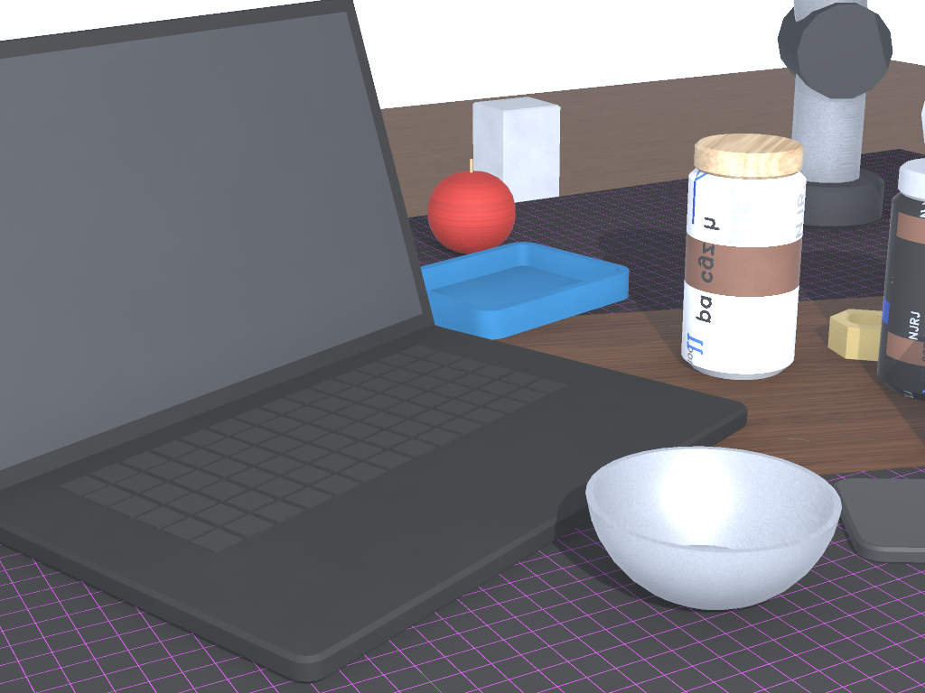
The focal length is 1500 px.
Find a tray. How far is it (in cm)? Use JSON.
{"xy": [517, 281], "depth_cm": 107.2}
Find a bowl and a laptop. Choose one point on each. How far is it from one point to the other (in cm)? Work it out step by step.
Bowl: pixel (712, 517), depth ~ 68.1 cm
Laptop: pixel (265, 349), depth ~ 84.7 cm
Gap in the image plane ~ 23.7 cm
Depth gap = 84.7 - 68.1 = 16.6 cm
Total distance = sqrt(gap in the image plane**2 + depth gap**2) = sqrt(23.7**2 + 16.6**2) = 28.9 cm
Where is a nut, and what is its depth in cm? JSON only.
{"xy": [855, 334], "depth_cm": 91.4}
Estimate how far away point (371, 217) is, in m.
0.920
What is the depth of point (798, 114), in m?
1.223
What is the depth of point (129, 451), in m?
0.761
